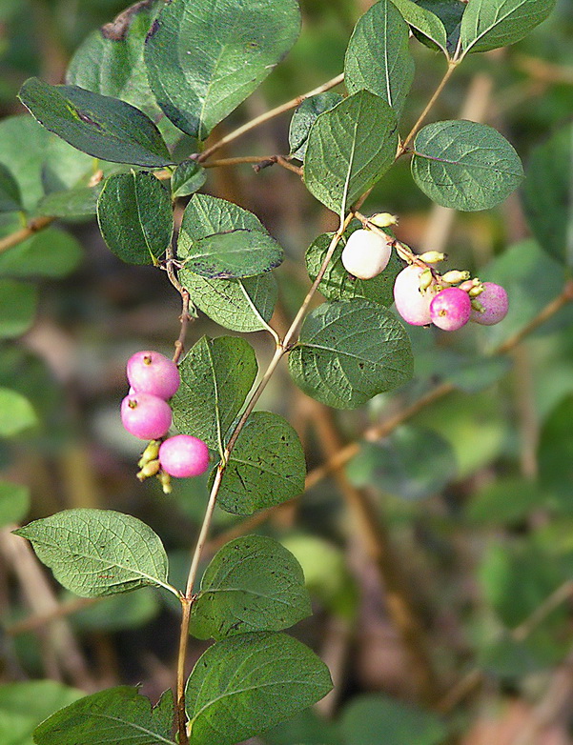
**If you stretched a string from the thin branch at pixel (270, 116) straight to the berry cluster at pixel (423, 281), how long would it be? (in centimetres)**
6.0

**How long is the green leaf at pixel (98, 551) in actual size? (in centimetres)**
3.0

**Whats the length of the berry cluster at pixel (423, 281)
(in centimetres)**
3.3

